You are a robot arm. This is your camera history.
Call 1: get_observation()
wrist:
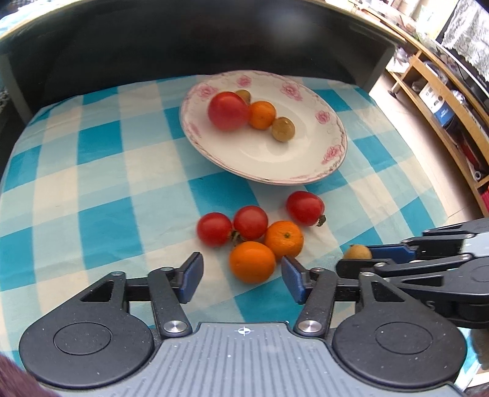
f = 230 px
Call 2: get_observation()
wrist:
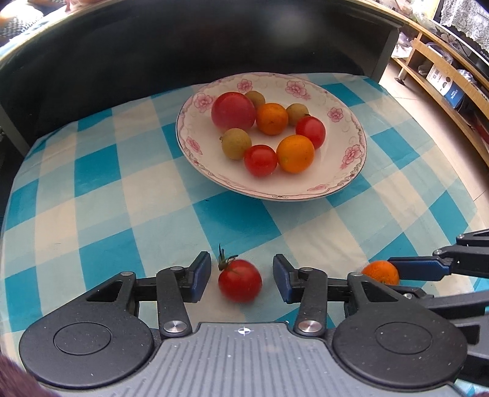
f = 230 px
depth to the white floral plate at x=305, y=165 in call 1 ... 8.9 in.
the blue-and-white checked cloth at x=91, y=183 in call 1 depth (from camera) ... 7.2 in.
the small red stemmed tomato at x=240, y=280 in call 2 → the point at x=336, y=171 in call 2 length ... 4.9 in.
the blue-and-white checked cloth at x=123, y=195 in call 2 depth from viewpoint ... 7.3 in.
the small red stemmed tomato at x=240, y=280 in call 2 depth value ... 5.3 in.
